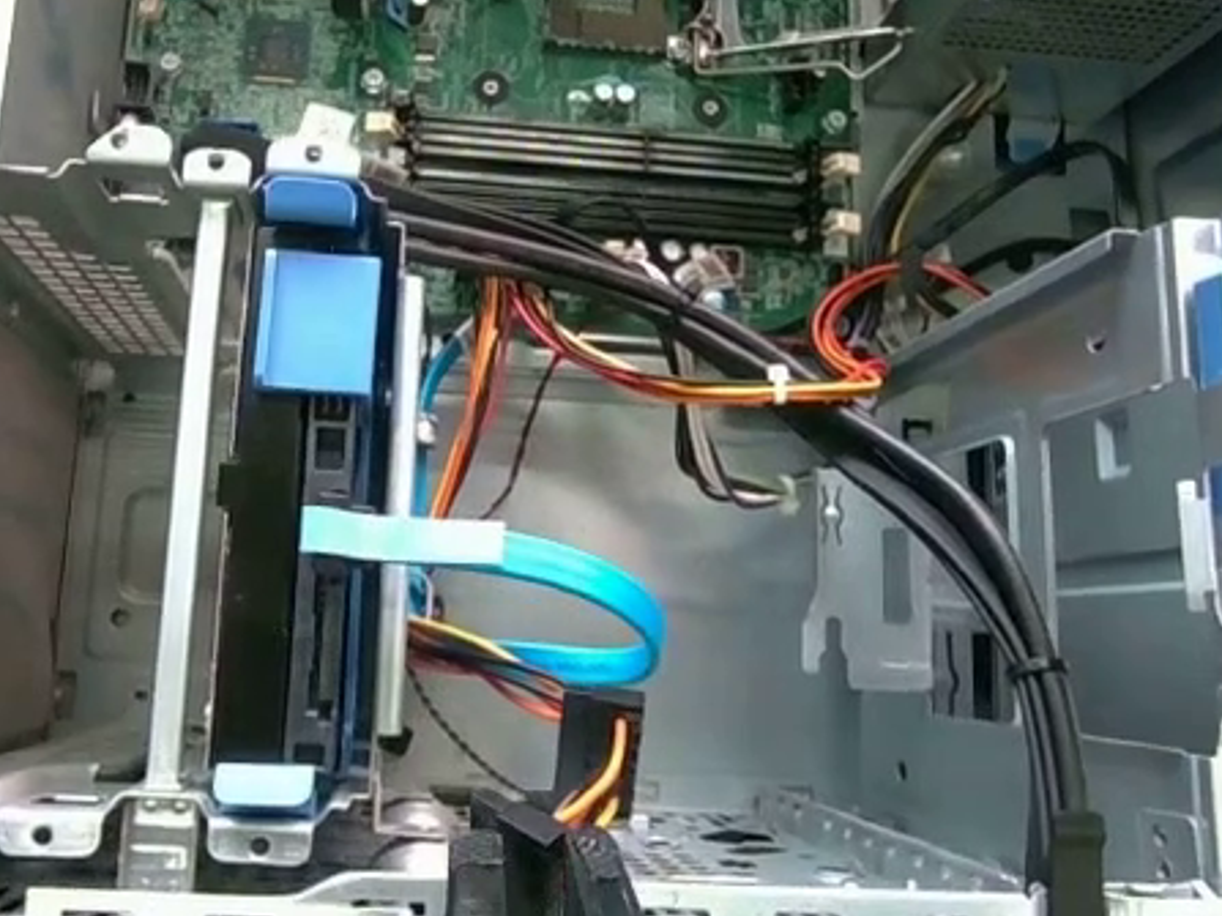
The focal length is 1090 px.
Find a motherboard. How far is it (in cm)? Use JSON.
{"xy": [583, 4], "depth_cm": 37.0}
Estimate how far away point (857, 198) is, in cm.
37.5
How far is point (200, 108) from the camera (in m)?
0.351
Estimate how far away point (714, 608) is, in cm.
35.7
